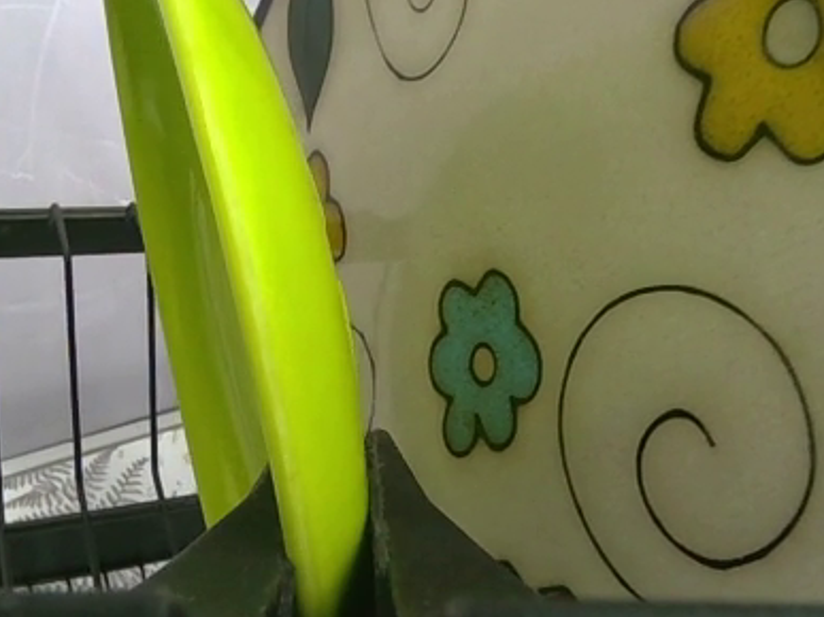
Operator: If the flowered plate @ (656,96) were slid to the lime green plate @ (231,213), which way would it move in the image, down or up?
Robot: down
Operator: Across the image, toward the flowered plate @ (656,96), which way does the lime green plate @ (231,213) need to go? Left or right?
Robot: right
